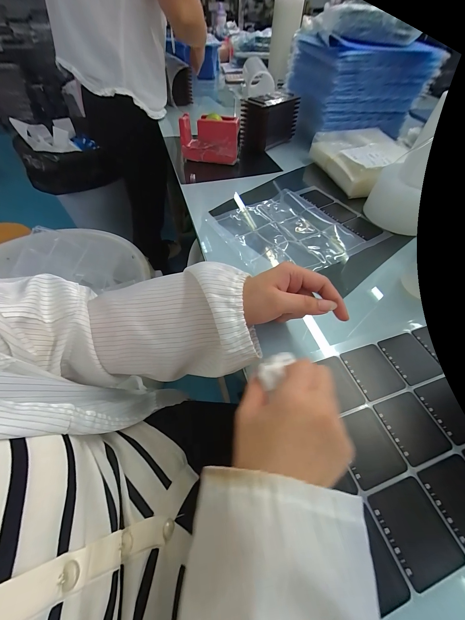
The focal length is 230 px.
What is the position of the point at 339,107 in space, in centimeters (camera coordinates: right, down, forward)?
(24.9, -47.2, 53.7)

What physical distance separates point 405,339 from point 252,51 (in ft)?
4.945

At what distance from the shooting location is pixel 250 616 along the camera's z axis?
0.112m

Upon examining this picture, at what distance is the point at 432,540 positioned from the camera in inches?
6.98

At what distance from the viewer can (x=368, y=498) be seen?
0.191 m

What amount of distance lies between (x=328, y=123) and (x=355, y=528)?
2.427ft

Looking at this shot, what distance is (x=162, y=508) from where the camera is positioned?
0.759 feet

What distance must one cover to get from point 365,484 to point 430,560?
0.183ft

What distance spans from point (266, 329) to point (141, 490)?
0.221 metres

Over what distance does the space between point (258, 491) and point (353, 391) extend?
15.4cm

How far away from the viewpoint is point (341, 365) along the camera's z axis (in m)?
0.261

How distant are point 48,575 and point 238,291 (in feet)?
0.770

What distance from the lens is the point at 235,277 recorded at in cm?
25.0

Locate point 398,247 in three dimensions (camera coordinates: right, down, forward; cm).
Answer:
(28.5, -10.8, 39.6)

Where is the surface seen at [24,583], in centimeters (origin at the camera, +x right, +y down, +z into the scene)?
(-11.7, 15.4, 13.0)

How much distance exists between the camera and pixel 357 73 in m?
0.483

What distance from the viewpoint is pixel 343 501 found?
157mm

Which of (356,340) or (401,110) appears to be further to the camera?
(401,110)

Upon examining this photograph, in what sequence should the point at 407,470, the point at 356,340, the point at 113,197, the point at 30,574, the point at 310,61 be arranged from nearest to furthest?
the point at 30,574 < the point at 407,470 < the point at 356,340 < the point at 310,61 < the point at 113,197

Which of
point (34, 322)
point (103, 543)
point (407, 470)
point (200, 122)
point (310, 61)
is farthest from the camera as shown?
point (310, 61)

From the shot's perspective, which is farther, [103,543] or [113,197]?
[113,197]

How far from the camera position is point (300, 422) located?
157mm

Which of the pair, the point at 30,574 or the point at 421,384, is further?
the point at 421,384
